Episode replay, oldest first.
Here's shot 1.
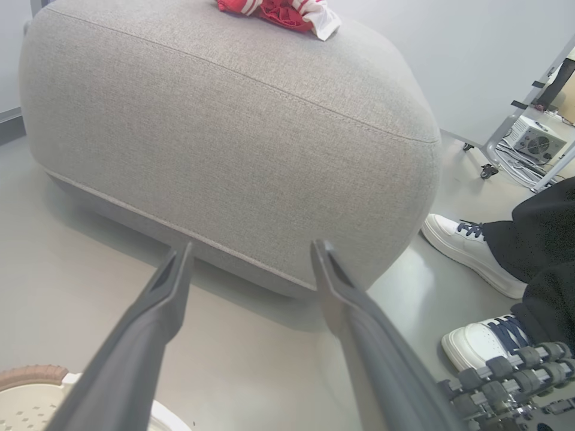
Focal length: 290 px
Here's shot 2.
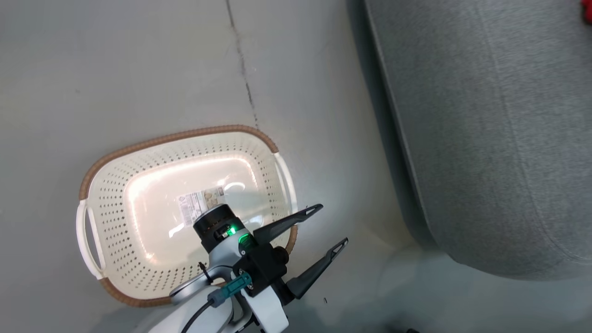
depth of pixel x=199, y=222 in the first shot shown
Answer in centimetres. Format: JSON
{"value_cm": 36.3}
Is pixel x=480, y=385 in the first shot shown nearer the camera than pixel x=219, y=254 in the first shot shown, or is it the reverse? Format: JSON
{"value": "pixel x=480, y=385 in the first shot shown"}
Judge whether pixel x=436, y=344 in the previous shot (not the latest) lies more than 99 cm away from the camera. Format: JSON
{"value": false}
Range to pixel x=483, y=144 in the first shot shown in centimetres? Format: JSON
{"value_cm": 132.8}
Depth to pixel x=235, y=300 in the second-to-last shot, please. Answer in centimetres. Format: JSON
{"value_cm": 46.5}
